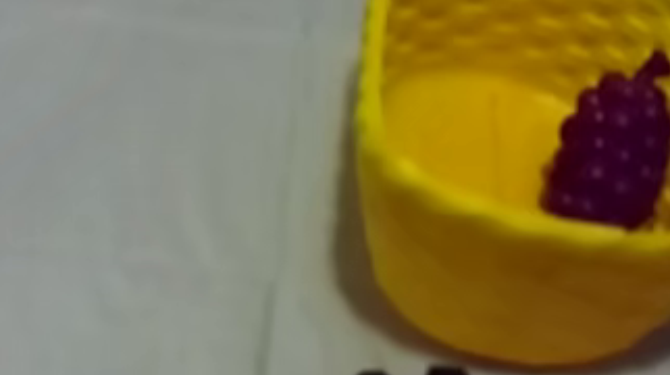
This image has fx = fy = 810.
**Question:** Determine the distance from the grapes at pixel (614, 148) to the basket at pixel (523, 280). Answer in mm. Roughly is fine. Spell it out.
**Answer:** One hundred seventeen millimetres.

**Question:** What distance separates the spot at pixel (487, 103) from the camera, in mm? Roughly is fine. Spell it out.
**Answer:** Four hundred seventy-six millimetres.

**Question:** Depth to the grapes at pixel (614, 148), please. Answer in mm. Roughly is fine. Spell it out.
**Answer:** Three hundred seventy-seven millimetres.

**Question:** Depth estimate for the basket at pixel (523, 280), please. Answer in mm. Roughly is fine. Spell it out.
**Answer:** Two hundred ninety-five millimetres.

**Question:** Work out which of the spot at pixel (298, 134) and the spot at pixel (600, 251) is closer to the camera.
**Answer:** The spot at pixel (600, 251).

